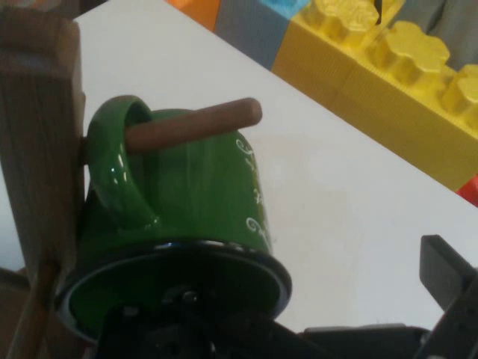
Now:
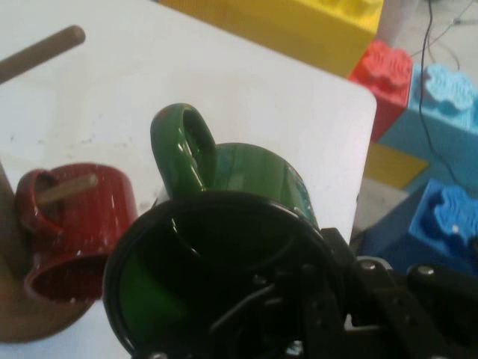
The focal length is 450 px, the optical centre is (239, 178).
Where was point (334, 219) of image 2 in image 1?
out of view
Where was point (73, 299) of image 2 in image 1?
out of view
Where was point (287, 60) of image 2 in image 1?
[407, 168]
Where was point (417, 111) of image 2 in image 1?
out of view
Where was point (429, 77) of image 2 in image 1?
out of view
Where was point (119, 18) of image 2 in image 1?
[235, 86]
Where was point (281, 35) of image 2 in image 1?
[389, 135]
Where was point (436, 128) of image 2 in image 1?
out of view
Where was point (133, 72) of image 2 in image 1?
hidden
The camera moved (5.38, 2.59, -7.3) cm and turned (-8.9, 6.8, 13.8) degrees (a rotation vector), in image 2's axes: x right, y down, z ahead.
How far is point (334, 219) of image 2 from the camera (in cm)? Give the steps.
Same point in image 1: out of view, so can't triangulate
Estimated depth ≈ 54.3 cm
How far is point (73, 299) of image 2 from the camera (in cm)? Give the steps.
Same point in image 1: out of view, so can't triangulate
Estimated depth ≈ 38.8 cm
